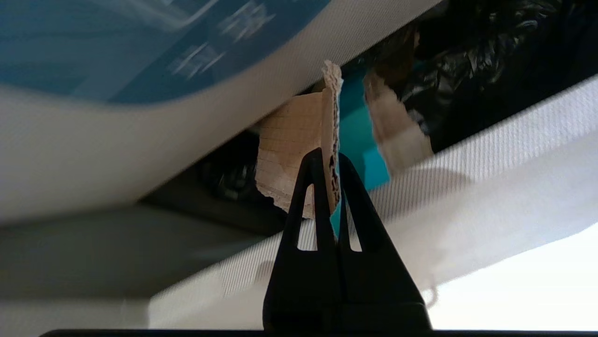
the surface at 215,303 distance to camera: 6 inches.
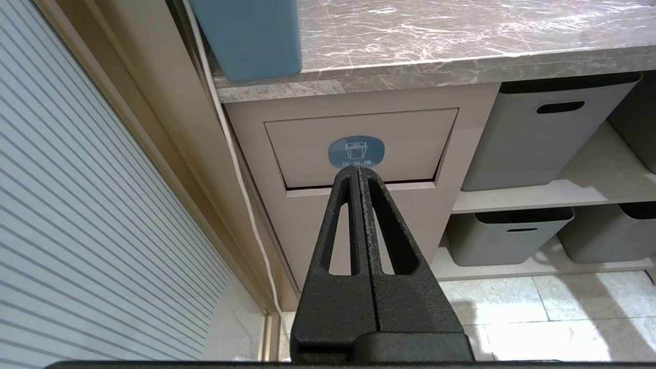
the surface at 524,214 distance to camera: 38 inches.
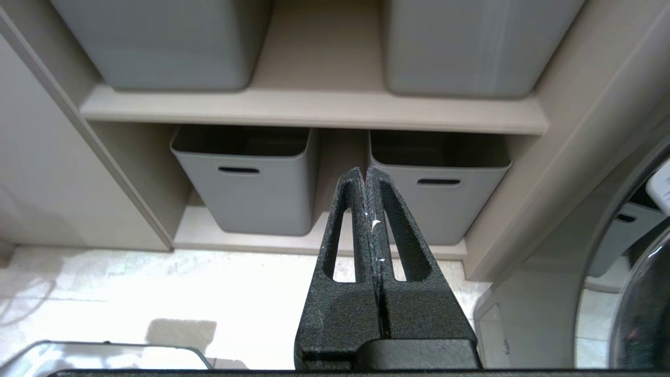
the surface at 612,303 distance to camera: 14 inches.
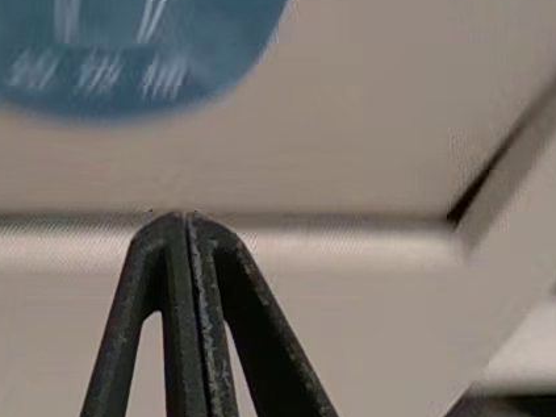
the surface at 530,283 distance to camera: 15 inches.
